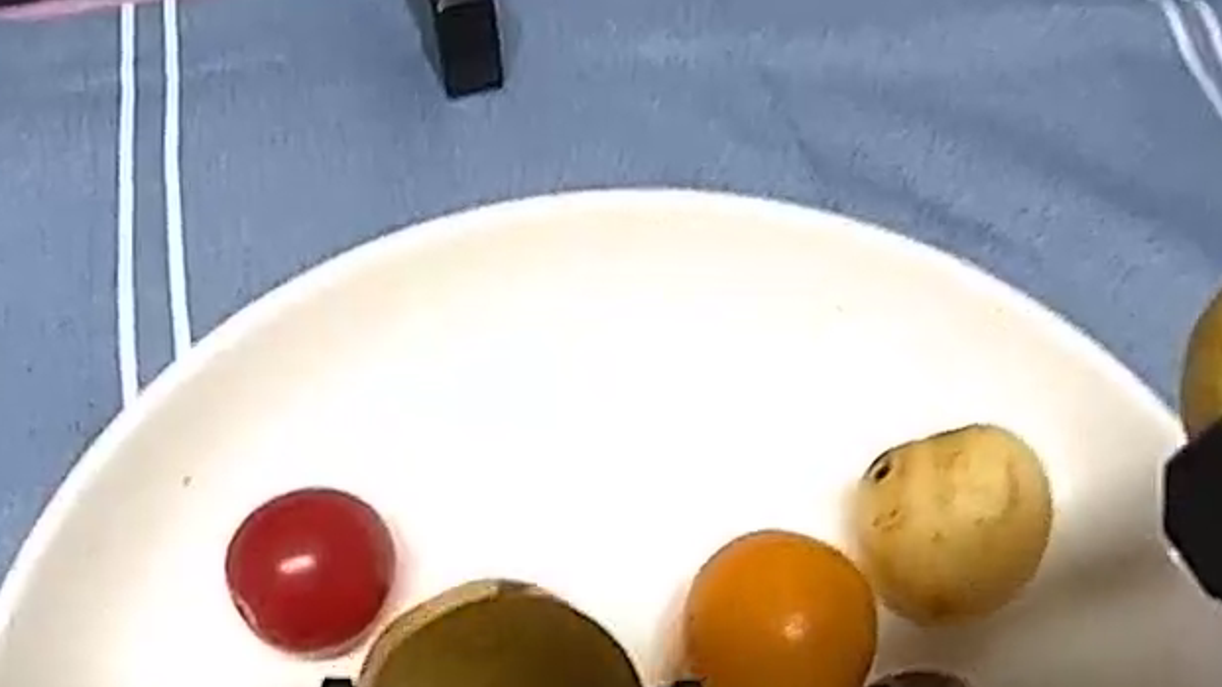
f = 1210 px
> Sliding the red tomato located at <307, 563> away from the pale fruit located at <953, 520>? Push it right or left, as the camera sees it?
Left.
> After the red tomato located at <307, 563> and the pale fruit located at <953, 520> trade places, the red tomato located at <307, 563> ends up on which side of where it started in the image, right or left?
Right.
